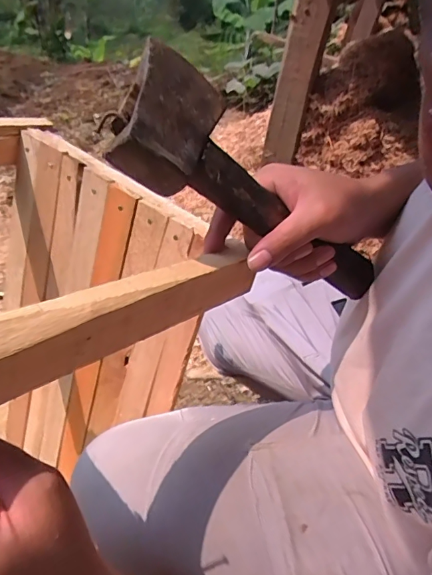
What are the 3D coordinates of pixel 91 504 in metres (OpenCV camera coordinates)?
(-0.092, 0.161, 0.328)

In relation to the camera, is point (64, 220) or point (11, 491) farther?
point (64, 220)

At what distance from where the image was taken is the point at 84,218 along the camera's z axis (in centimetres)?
46.3

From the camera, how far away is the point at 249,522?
32.8 cm

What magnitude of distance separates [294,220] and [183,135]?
10.6 cm

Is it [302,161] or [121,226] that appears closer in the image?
[121,226]

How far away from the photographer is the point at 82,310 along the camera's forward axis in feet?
0.807

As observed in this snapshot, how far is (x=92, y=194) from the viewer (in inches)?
17.50

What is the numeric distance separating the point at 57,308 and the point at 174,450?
0.175 meters

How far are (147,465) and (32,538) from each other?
0.144 m

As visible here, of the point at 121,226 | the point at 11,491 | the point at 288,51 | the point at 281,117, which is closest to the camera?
the point at 11,491

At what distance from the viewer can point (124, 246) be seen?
0.439 m

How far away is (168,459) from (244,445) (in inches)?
2.49

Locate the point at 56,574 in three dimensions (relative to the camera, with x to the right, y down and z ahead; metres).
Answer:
(-0.075, 0.136, 0.209)

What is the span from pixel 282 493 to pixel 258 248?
19.1 centimetres

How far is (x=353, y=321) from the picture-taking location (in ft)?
1.403

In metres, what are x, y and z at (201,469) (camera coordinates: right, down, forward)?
(-0.012, 0.142, 0.346)

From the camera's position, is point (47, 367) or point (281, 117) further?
point (281, 117)

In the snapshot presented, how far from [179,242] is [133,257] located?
6.3cm

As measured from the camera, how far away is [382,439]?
12.13 inches

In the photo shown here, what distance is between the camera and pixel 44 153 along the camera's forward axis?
466 mm

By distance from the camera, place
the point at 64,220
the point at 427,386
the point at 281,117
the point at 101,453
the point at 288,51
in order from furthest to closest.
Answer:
the point at 281,117 → the point at 288,51 → the point at 64,220 → the point at 101,453 → the point at 427,386

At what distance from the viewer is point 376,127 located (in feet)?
3.554
